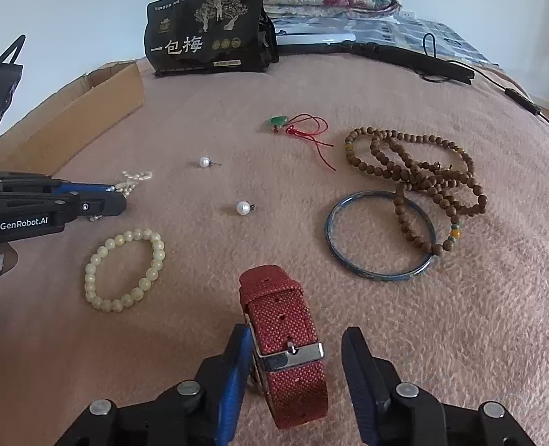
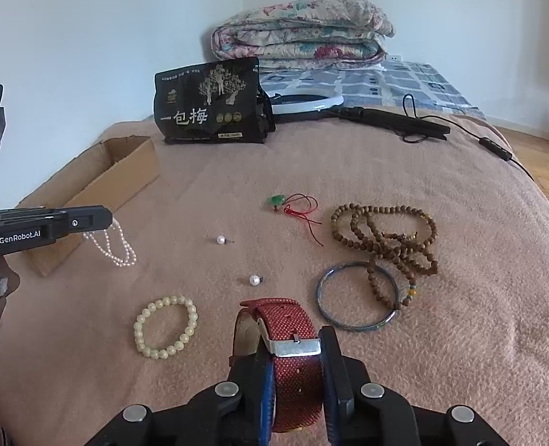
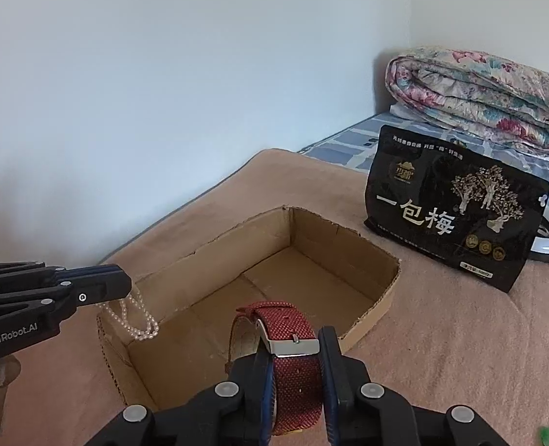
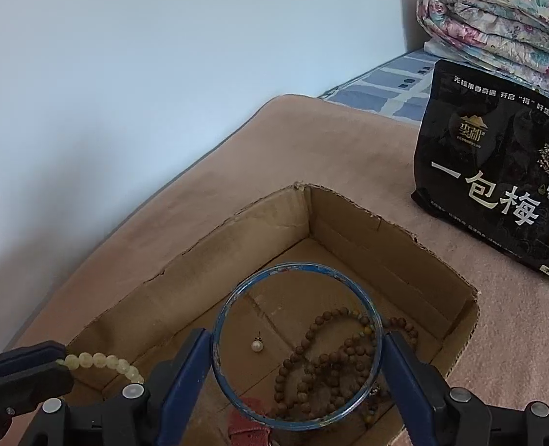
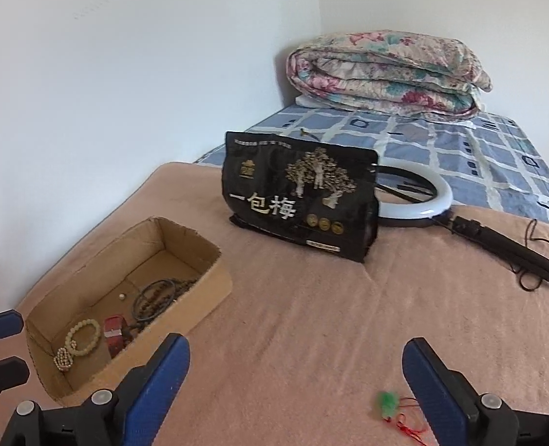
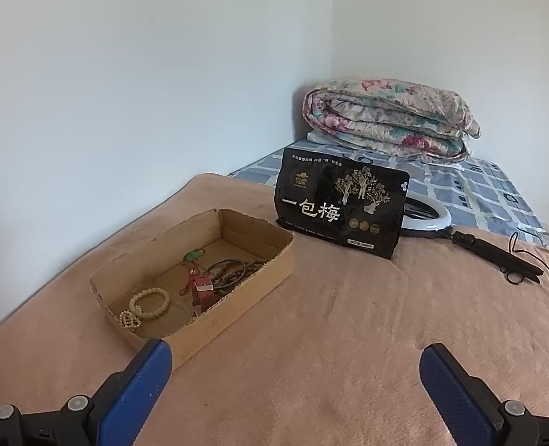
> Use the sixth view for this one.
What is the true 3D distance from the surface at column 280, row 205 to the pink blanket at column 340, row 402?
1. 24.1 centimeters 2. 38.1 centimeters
2
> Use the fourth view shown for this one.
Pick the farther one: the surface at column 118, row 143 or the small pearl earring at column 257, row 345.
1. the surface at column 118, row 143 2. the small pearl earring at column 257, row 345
1
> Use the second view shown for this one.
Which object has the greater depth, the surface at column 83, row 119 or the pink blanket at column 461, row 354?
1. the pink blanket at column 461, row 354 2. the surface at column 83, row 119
2
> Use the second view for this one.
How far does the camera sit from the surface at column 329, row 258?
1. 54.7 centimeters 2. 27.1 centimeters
2
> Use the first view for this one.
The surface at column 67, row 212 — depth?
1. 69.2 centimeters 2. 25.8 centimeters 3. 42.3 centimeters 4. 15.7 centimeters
4
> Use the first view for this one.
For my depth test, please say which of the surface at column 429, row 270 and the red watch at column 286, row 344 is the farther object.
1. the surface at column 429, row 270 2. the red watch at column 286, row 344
1
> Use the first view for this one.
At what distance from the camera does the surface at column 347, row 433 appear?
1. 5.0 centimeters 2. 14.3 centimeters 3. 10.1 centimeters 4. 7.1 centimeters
3
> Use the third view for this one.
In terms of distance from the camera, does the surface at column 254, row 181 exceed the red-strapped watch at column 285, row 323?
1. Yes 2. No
1
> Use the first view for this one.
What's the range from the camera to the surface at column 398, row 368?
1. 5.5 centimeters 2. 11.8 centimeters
2
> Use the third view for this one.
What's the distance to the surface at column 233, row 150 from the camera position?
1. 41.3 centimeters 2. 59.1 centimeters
2
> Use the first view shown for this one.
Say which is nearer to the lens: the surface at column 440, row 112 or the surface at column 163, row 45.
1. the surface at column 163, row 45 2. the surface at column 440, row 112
2
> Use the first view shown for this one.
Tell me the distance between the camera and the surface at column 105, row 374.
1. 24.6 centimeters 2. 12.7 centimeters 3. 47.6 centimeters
2
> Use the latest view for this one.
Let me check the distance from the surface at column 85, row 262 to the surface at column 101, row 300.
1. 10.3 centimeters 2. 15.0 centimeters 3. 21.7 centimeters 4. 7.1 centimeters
3
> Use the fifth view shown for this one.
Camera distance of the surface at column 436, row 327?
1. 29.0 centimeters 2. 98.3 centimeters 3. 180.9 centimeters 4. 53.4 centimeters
1
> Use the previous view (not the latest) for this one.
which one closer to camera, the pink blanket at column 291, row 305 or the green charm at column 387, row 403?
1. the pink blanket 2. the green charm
2
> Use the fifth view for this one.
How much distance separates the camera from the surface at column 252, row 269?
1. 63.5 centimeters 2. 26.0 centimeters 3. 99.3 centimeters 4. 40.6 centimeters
4
